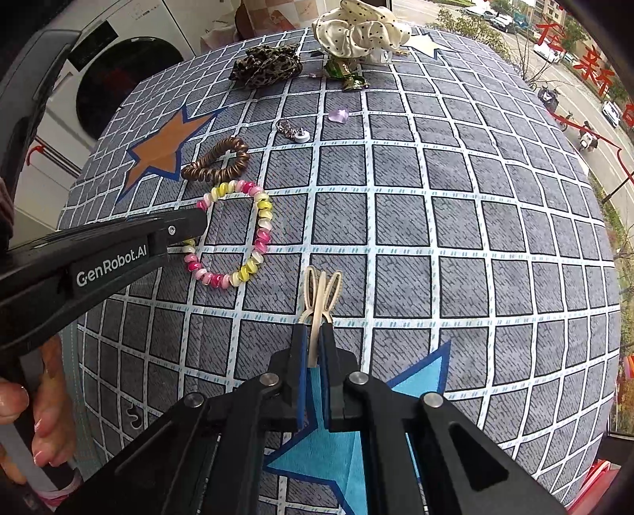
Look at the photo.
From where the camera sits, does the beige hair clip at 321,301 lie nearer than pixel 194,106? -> yes
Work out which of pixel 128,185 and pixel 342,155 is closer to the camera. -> pixel 342,155
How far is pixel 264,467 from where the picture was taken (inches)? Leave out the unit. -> 4.5
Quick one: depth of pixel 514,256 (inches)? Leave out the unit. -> 4.8
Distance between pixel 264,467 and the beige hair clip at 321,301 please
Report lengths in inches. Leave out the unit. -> 4.5
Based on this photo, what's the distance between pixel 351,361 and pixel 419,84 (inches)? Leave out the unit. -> 10.5
